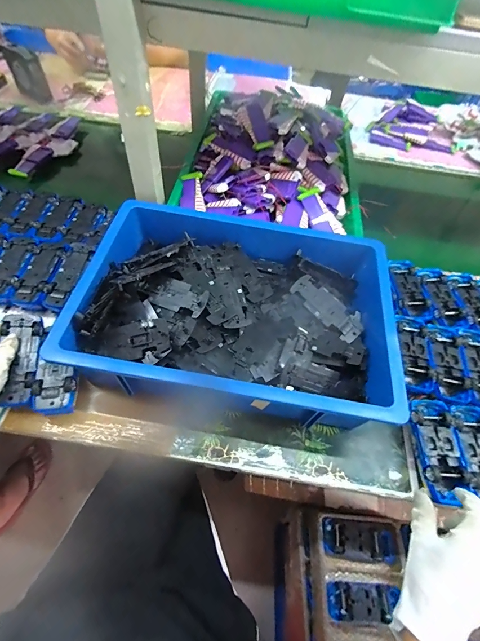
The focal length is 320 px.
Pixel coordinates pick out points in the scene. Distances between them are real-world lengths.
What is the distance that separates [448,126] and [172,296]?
1105 mm

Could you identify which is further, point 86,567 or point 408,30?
point 86,567

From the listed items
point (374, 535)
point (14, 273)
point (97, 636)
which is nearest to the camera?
point (97, 636)

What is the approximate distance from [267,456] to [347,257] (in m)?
0.353

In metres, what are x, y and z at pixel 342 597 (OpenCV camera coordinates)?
(0.179, 0.480, 0.561)

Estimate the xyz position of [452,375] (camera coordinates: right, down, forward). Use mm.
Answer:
(334, 86, 509)

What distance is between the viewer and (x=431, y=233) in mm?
1454

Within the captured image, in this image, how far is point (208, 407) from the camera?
480 millimetres

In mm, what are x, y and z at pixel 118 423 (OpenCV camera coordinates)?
(-174, 148, 460)

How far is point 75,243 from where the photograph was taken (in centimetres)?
57.4

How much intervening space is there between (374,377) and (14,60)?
1267 millimetres

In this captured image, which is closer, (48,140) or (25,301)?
(25,301)

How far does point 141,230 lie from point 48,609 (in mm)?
584

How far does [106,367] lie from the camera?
1.269 ft

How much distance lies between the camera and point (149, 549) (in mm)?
520

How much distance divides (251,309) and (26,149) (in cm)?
74.1

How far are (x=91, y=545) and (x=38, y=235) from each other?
540 mm

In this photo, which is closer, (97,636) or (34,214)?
(97,636)

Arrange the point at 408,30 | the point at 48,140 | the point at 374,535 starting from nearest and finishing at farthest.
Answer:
the point at 408,30 → the point at 374,535 → the point at 48,140

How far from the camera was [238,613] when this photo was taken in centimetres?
47.7

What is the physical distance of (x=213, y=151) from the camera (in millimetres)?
717

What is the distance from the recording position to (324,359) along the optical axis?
1.572 feet

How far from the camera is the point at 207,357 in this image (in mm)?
453
